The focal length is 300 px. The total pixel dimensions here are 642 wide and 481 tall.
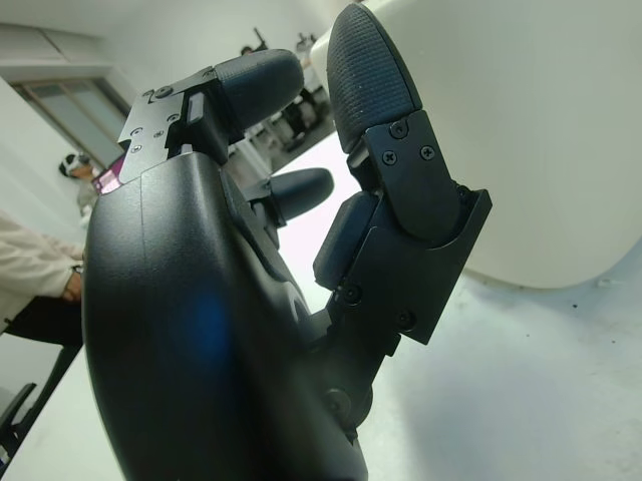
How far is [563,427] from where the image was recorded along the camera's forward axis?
81mm

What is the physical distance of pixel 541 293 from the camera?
0.373 ft

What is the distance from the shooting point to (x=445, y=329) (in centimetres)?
12.6

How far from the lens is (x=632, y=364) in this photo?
0.081 meters

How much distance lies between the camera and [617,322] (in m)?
0.091

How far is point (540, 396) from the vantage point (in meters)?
0.089
